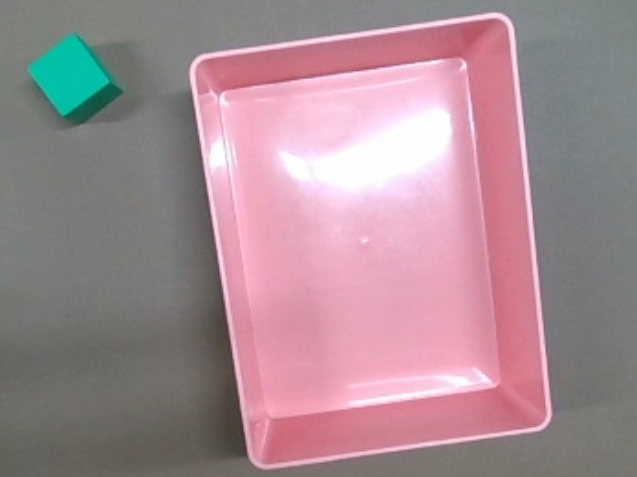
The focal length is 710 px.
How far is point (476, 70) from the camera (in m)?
0.589
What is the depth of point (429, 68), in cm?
60.8
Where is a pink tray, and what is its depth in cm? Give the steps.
Location: (238, 317)
Opposite edges: (349, 35), (407, 448)
Size in pixels = √((407 − 349)² + (448 − 35)²) = 417 px
True size ≈ 32.5 cm
Distance from the camera = focal length × true size ÷ size in pixels = 710 × 32.5 ÷ 417 = 55.3 cm
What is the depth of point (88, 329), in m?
0.644
